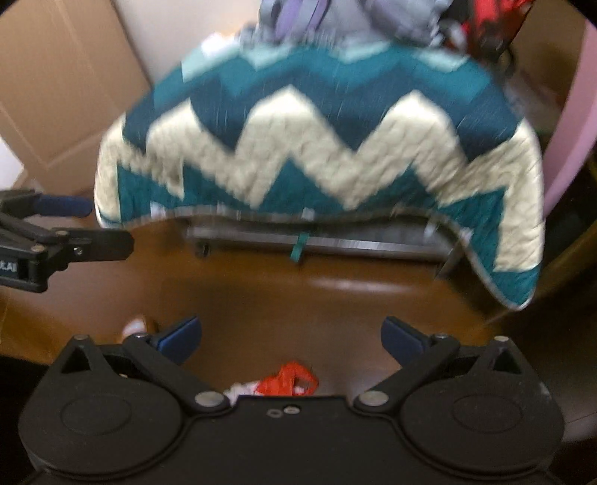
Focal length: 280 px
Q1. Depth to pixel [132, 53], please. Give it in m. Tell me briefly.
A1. The range from the camera to pixel [132, 53] is 0.549 metres.

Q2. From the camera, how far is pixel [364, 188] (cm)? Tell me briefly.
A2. From the viewpoint of this photo, pixel [364, 188] is 33.8 centimetres away.

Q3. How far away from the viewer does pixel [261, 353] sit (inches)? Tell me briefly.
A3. The depth of pixel [261, 353] is 20.7 inches.

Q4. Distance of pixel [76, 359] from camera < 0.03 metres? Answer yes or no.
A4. no

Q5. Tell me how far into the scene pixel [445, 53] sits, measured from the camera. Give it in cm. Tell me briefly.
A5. The distance from the camera to pixel [445, 53] is 31.3 centimetres.

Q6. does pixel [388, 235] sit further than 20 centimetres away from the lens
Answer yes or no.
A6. yes

